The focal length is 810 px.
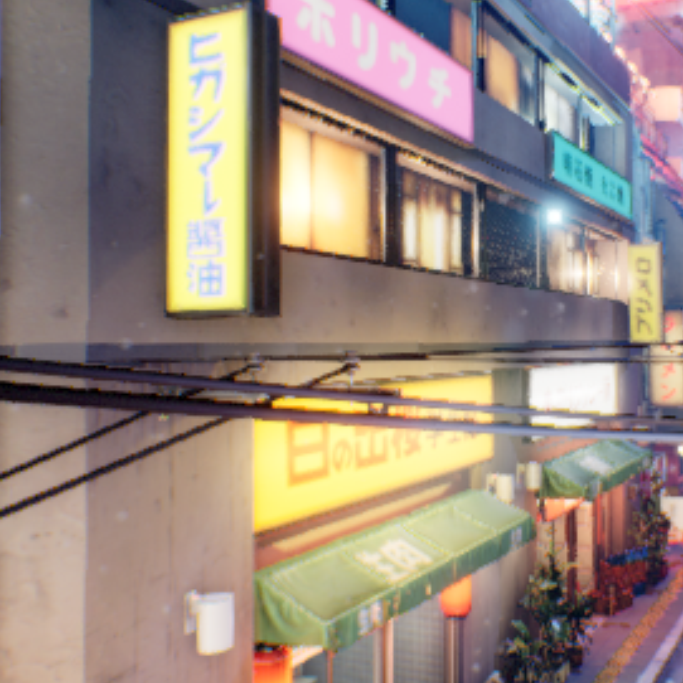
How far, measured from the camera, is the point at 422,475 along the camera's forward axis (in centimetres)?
1094

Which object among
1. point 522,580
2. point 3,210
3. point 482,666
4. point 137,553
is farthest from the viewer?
point 522,580

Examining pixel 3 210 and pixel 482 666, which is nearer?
pixel 3 210

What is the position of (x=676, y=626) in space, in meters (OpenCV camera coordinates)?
(6.79, 5.79, 15.51)

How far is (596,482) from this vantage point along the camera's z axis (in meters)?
14.5

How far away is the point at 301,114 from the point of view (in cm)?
931

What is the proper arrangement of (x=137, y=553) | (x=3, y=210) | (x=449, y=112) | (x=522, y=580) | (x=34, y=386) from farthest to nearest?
(x=522, y=580) → (x=449, y=112) → (x=137, y=553) → (x=3, y=210) → (x=34, y=386)

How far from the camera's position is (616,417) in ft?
12.0

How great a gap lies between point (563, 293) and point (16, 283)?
37.0ft

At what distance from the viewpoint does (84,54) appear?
666cm

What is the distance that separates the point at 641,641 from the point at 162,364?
11946mm

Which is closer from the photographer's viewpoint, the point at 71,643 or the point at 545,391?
the point at 71,643

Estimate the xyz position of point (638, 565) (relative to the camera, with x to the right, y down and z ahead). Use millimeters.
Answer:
(6841, 5157, 17706)

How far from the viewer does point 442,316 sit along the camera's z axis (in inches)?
441

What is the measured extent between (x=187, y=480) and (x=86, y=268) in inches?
78.7

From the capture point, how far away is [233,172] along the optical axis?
685cm

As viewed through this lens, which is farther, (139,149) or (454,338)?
(454,338)

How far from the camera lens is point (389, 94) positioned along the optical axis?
9.84 metres

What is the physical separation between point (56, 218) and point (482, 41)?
838 cm

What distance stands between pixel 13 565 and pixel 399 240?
656 cm

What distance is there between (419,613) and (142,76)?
29.2ft

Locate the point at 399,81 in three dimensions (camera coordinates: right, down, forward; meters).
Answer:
(0.77, -3.25, 10.03)

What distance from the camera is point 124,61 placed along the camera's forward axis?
6.91 m
